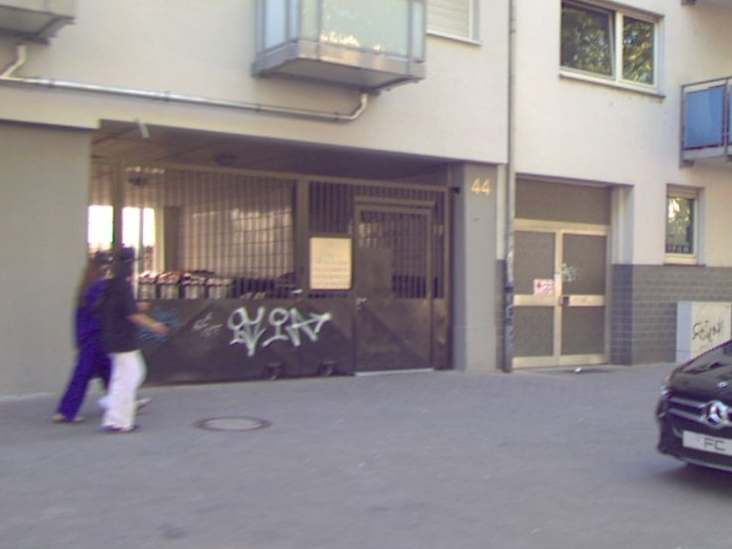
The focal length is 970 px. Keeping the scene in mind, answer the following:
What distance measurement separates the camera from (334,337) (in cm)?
1311

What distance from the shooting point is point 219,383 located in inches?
473

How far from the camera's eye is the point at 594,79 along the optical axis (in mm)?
15393

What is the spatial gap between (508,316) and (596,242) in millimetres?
2651

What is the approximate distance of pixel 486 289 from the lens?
14263mm

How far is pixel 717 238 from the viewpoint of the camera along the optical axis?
671 inches

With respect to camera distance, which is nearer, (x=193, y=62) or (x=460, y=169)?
(x=193, y=62)

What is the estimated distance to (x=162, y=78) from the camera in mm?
11449

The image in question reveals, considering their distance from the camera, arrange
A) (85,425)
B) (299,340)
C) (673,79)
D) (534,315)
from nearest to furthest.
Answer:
(85,425)
(299,340)
(534,315)
(673,79)

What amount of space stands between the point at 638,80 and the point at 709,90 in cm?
122

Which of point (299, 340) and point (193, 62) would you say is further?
point (299, 340)

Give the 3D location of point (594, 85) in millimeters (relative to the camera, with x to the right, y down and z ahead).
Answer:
(3704, -2927, 15384)

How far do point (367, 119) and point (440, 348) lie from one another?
134 inches

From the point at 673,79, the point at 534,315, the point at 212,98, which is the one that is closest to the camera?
the point at 212,98

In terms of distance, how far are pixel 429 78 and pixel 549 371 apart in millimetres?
4459

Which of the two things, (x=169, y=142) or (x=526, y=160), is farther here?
(x=526, y=160)

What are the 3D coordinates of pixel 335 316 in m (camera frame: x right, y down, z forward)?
(-0.38, 0.54, 13.16)

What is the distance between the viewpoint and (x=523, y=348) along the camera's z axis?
15106 millimetres

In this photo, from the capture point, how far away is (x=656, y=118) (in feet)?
53.1

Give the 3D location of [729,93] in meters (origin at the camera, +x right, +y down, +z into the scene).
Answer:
(6.09, -2.91, 15.74)

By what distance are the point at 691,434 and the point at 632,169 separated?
955 cm

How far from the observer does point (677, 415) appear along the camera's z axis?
279 inches

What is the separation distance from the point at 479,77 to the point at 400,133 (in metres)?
1.62
